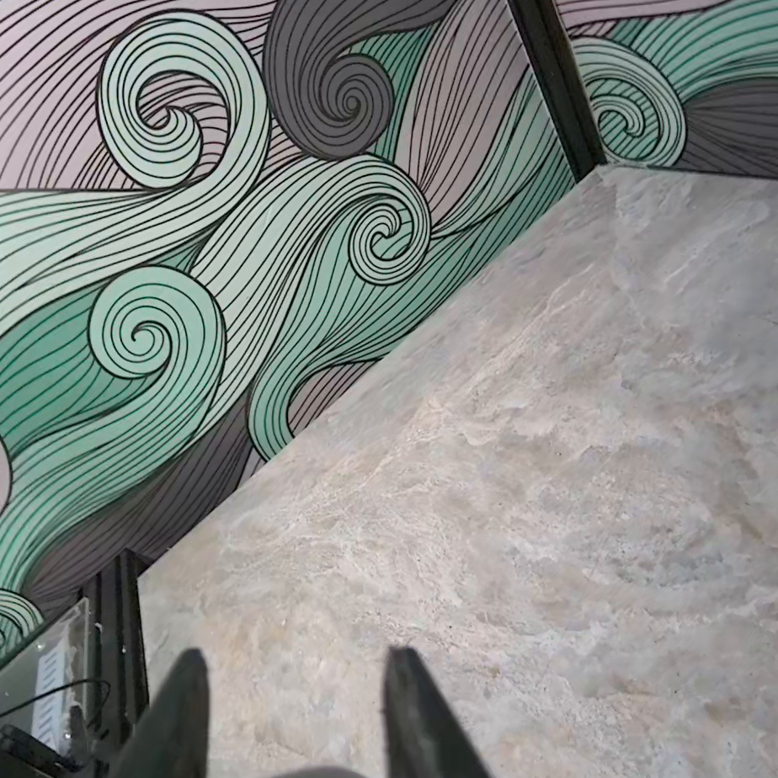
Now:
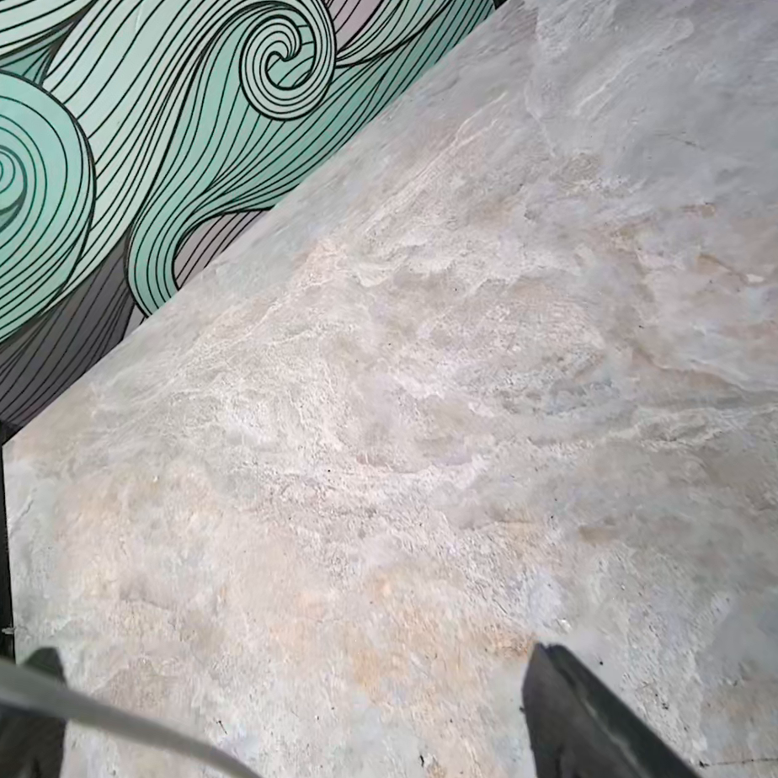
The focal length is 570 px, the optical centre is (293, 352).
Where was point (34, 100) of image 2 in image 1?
[182, 285]
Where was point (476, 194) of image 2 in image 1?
[572, 361]
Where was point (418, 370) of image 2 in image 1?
[530, 532]
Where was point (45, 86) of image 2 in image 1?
[192, 273]
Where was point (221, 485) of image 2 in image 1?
[347, 633]
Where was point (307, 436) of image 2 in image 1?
[427, 590]
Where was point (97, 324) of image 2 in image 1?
[220, 465]
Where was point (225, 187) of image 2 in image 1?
[334, 343]
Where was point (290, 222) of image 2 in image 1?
[395, 378]
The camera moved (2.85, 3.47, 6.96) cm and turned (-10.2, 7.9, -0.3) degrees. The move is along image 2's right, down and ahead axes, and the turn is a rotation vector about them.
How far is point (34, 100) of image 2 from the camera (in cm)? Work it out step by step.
Same point in image 1: (182, 285)
Lens distortion: small, but non-square pixels can throw off triangulation
Depth ≈ 51.4 cm
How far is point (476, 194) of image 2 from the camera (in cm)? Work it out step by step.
Same point in image 1: (572, 361)
Lens distortion: small, but non-square pixels can throw off triangulation
Depth ≈ 45.1 cm
